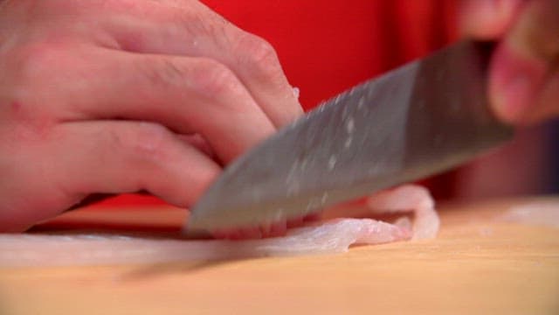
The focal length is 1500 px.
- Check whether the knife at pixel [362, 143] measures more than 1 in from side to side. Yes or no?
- yes
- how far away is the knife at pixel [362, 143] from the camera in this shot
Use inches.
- 22.5 in
